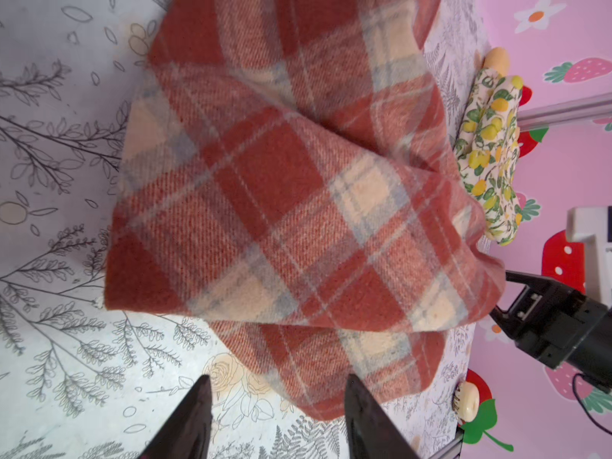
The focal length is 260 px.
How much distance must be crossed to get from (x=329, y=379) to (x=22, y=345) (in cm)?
15.7

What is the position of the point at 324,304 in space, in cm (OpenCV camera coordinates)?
(0.9, 3.8, 13.7)

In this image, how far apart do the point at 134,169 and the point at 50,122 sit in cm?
4.2

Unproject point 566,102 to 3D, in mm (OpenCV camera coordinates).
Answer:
(569, -260, 644)

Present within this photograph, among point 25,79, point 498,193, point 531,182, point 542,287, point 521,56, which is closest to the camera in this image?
point 25,79

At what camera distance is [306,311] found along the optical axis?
0.13 metres

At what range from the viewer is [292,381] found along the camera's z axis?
15.6cm

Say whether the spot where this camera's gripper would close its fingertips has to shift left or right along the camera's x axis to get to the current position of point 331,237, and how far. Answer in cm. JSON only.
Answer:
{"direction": "right", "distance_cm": 2.3}

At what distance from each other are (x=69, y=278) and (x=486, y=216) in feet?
1.74

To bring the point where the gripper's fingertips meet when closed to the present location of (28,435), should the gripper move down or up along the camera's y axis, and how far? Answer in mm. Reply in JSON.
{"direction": "down", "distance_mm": 34}

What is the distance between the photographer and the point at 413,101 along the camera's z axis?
0.18m

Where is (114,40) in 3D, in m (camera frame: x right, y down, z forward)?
(-0.093, -0.085, 0.118)

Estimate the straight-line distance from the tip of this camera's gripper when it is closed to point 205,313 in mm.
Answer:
44

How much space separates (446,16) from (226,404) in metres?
0.49

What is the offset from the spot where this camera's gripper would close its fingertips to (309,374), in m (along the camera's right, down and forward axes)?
(0.012, 0.029, 0.065)

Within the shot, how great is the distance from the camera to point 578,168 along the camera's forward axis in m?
0.62

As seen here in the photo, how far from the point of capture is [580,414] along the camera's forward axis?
1.718ft

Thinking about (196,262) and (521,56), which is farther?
(521,56)

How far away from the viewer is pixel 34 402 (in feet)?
0.34

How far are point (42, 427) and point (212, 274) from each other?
0.350 ft

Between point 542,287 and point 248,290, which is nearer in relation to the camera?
point 248,290

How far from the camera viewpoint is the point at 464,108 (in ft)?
1.45

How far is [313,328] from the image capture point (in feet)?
0.49

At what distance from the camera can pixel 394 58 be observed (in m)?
0.16

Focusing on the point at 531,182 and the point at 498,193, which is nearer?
the point at 498,193

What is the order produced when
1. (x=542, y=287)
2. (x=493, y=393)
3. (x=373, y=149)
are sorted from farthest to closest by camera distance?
(x=493, y=393) > (x=542, y=287) > (x=373, y=149)
